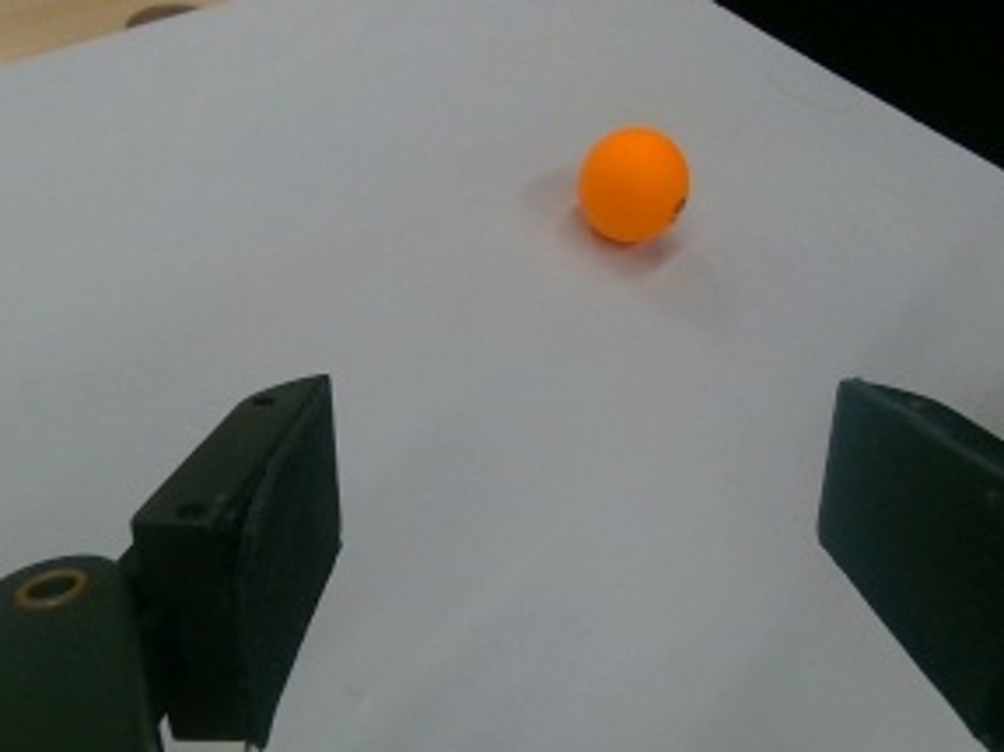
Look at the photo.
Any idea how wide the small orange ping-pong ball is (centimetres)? 3.8cm.
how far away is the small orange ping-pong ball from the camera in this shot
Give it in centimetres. 26.3cm.
